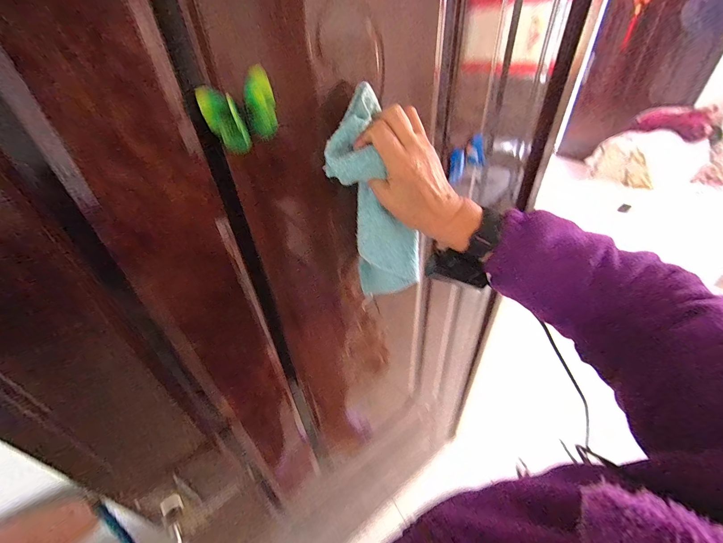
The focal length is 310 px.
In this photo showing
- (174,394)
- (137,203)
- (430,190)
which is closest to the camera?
(137,203)

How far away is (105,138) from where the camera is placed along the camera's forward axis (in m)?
0.21

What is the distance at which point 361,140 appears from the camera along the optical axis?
0.32 metres

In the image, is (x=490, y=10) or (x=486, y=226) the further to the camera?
(x=490, y=10)

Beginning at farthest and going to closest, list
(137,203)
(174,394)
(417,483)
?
1. (417,483)
2. (174,394)
3. (137,203)

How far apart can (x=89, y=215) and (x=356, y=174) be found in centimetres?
21.8

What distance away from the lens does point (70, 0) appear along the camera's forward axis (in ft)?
0.57

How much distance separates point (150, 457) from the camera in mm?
365

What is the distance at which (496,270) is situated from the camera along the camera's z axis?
0.34 metres

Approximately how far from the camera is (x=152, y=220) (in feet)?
0.84

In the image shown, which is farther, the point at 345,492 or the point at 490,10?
the point at 345,492

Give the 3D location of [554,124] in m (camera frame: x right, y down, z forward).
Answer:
(0.372, -0.282, 0.595)

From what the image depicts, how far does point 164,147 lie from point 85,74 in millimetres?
55

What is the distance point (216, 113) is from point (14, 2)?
0.348ft

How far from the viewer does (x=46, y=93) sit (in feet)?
0.61

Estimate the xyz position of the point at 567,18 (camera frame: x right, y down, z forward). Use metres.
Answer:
(0.323, -0.396, 0.487)

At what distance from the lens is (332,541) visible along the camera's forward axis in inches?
51.08

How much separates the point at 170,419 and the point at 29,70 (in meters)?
0.36

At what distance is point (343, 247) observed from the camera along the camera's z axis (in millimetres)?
424

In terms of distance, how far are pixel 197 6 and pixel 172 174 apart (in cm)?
14.9

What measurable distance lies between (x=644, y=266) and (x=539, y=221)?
0.10m

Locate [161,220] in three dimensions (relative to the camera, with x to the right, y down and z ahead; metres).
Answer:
(-0.168, -0.043, 0.260)

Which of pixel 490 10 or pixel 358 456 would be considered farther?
pixel 358 456
